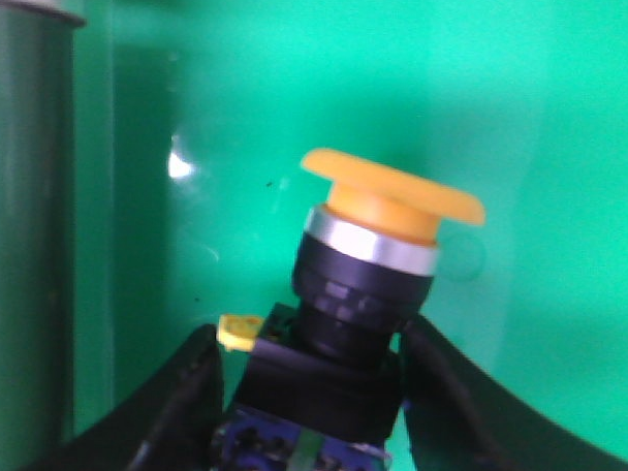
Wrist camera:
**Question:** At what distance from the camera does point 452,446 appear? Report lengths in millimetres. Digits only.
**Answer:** 68

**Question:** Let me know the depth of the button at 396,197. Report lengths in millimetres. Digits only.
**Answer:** 95

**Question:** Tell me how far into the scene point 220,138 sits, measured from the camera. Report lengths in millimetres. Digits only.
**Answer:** 147

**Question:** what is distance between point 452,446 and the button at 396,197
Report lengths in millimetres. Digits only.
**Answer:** 44

